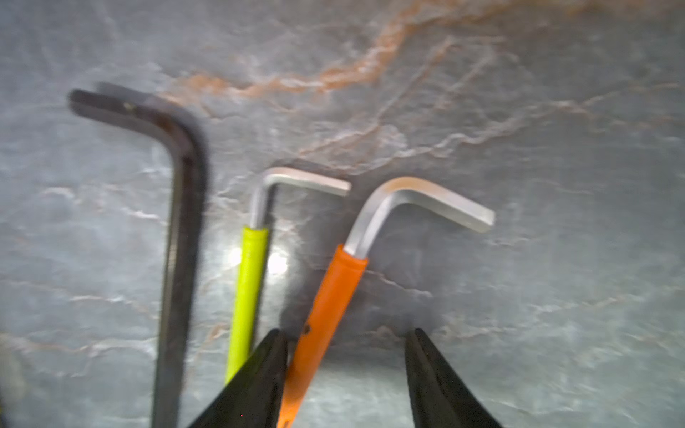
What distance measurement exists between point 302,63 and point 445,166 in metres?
0.056

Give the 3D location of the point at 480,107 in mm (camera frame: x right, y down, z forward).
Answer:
(45, -31, 78)

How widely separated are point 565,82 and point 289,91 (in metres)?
0.088

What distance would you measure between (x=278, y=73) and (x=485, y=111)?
68 mm

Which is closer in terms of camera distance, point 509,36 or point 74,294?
point 509,36

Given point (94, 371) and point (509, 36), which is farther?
point (94, 371)

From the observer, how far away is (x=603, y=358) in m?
0.096

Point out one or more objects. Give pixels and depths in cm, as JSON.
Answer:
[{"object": "desk", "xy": [518, 111], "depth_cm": 7.8}, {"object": "orange hex key", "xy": [334, 296], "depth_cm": 8.2}]

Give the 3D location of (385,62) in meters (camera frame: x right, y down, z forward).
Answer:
(0.014, -0.044, 0.076)

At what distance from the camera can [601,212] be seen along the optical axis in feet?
0.274

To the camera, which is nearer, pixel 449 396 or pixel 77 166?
pixel 449 396

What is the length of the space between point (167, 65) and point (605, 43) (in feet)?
0.450

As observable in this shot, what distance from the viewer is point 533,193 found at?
8.3 cm

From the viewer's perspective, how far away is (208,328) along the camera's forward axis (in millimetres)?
97

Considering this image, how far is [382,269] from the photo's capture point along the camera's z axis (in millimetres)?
90

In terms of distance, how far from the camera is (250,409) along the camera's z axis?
0.063 metres

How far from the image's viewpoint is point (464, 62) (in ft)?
0.247

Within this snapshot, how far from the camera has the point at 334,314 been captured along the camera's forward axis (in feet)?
0.276
